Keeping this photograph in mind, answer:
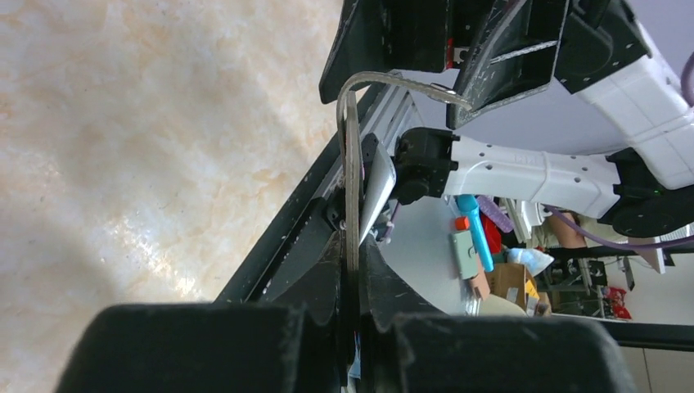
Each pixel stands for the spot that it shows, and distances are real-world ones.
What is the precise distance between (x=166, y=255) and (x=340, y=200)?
24.6 cm

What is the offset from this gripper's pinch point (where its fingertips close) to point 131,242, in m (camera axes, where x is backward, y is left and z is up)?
(-0.125, 0.173, -0.017)

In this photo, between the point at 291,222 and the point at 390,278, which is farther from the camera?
the point at 291,222

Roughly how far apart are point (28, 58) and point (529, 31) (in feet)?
1.05

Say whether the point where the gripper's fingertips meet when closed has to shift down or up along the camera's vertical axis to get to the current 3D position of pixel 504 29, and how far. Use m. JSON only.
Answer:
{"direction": "up", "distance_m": 0.097}

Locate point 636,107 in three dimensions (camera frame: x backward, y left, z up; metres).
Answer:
(-0.310, -0.252, 0.079)

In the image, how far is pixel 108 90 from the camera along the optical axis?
0.908 ft

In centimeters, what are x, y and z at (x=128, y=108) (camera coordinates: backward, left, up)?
(-28.8, 18.4, 7.2)

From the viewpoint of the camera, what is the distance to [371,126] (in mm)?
612

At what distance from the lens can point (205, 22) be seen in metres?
0.36

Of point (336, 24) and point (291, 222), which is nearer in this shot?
point (291, 222)

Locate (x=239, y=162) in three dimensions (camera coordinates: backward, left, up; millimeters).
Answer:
(-371, 119, 36)

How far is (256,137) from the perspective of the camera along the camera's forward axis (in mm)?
397

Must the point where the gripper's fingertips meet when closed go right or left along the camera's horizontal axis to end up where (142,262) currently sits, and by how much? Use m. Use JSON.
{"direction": "left", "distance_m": 0.167}

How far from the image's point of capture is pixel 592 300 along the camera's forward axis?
188.76 inches

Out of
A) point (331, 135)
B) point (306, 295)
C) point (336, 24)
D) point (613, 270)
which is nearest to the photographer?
point (306, 295)

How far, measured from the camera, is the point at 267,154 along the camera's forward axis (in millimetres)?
405

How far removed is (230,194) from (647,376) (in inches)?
189.75

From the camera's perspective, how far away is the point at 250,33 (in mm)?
412

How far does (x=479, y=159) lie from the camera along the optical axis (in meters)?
0.43

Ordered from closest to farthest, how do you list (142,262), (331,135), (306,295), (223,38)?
(306,295) → (142,262) → (223,38) → (331,135)

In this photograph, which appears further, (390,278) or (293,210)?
(293,210)

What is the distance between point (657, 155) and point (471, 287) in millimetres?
599

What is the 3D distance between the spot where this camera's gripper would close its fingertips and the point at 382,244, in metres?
0.43

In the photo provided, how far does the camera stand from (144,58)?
0.999 feet

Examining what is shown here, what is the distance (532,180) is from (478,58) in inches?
12.33

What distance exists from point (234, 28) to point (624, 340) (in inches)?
189.08
